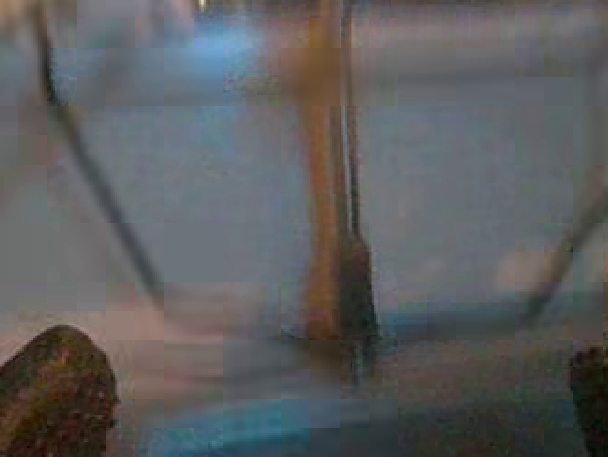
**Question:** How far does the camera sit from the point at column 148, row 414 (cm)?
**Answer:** That's 45.8 centimetres.

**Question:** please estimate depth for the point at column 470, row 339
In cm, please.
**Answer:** About 53.6 centimetres.

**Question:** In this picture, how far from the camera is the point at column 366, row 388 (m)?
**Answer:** Around 0.473 metres.

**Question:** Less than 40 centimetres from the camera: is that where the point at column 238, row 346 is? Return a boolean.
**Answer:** False

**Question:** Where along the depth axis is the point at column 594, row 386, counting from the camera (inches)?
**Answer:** That's 3.7 inches.

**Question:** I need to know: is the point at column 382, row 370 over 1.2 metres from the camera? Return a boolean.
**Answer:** False

